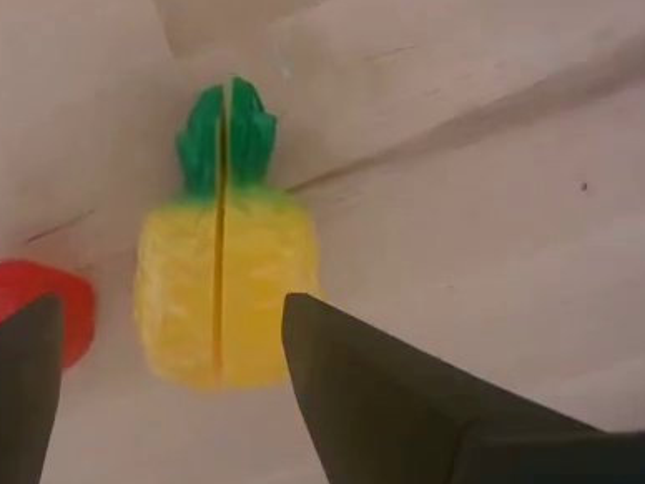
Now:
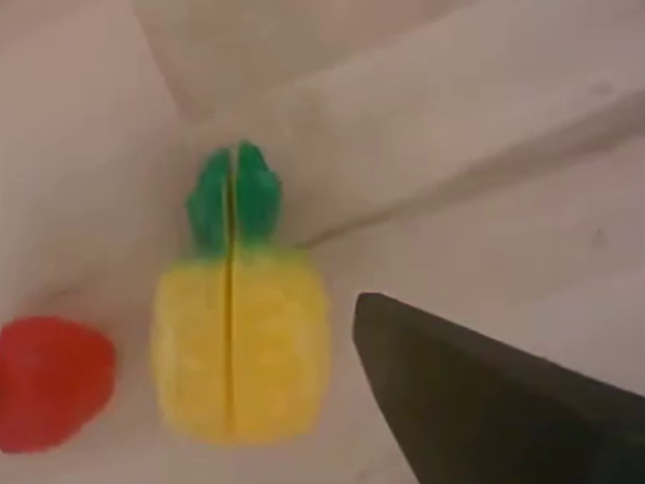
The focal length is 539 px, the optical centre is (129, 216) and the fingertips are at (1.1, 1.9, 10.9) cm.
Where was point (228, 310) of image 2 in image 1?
[219, 255]
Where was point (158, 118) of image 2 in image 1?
[148, 50]
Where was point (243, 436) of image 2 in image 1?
[229, 382]
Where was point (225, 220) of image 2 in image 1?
[217, 163]
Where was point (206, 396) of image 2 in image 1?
[194, 344]
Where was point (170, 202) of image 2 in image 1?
[158, 139]
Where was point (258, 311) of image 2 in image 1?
[251, 258]
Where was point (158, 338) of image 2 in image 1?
[144, 283]
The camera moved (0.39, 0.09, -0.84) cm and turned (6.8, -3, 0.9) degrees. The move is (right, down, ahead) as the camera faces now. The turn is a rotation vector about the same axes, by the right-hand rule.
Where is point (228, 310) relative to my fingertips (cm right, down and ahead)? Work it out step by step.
In image 1: (219, 255)
Lens distortion: small
Without the rotation = (219, 255) rotated by (-6.8, 3, -0.9) degrees = (251, 319)
Disparity in x = 251 - 228 = 23 px
Pixels from centre = 251 - 129 = 122 px
Depth = (focal length × move right - pixels from centre × move ahead) / disparity = (539 × 0.39 - 122 × (-0.84)) / 23 = (210.21 - (-102.48)) / 23 = 312.69 / 23 = 13.6 cm
Right of the camera = (x - centre x) × depth / focal length = (228 - 129) × 13.6 / 539 = 2.5 cm
Down from the camera = (y - centre y) × depth / focal length = (310 - 216) × 13.6 / 539 = 2.4 cm
From the fingertips = (right, down, depth) - fingertips = (2.5, 2.4, 13.6) - (1.1, 1.9, 10.9) = (1.4, 0.5, 2.7) cm
Would closing now pinch that exact spot? no
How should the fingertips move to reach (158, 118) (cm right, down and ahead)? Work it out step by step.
In image 1: (148, 50)
Lens distortion: small
Without the rotation = (148, 50) rotated by (-6.8, 3, -0.9) degrees = (173, 117)
Disparity in x = 173 - 158 = 15 px
Pixels from centre = 173 - 129 = 44 px
Depth = (focal length × move right - pixels from centre × move ahead) / disparity = (539 × 0.39 - 44 × (-0.84)) / 15 = (210.21 - (-36.96)) / 15 = 247.17 / 15 = 16.5 cm
Right of the camera = (x - centre x) × depth / focal length = (158 - 129) × 16.5 / 539 = 0.9 cm
Down from the camera = (y - centre y) × depth / focal length = (118 - 216) × 16.5 / 539 = -3.0 cm
From the fingertips = (right, down, depth) - fingertips = (0.9, -3.0, 16.5) - (1.1, 1.9, 10.9) = (-0.2, -4.9, 5.6) cm
Would closing now pinch that exact spot? no
